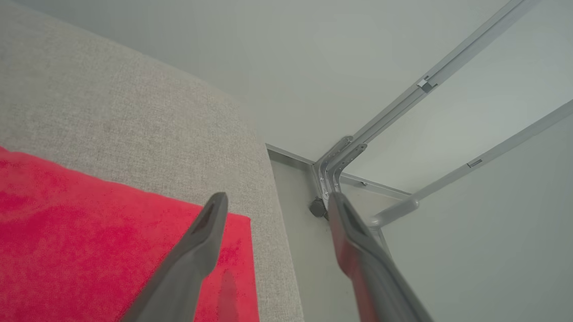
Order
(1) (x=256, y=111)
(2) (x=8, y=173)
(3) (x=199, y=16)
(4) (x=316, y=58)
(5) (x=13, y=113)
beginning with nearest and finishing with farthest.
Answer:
(2) (x=8, y=173), (5) (x=13, y=113), (3) (x=199, y=16), (4) (x=316, y=58), (1) (x=256, y=111)

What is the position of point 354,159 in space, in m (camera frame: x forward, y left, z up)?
(0.965, -0.253, 0.003)

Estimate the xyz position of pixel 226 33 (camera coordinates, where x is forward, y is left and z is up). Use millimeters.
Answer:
(551, 131, 275)

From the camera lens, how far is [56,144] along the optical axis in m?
0.153

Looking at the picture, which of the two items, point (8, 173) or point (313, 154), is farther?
point (313, 154)

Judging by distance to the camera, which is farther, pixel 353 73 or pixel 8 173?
pixel 353 73

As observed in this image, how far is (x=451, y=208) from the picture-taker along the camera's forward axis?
0.768 m

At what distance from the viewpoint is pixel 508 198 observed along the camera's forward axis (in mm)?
662

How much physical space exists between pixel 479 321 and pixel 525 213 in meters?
0.289

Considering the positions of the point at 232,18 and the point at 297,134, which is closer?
the point at 232,18

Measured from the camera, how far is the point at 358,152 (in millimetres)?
914

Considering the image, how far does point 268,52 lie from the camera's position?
1.975ft

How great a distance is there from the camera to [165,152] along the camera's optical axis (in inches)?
8.13

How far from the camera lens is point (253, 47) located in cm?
58.5

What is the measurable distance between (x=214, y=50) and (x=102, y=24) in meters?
0.220

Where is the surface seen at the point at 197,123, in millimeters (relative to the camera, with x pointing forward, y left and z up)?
(259, 93, 39)

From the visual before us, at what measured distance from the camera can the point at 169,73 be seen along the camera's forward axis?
0.294 m

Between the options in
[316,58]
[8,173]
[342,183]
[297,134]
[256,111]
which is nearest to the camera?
[8,173]

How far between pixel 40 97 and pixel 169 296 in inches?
7.80

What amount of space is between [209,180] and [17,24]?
0.215 meters

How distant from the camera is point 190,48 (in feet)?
1.836

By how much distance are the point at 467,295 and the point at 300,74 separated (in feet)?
2.322

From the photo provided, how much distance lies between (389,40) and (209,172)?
602 mm
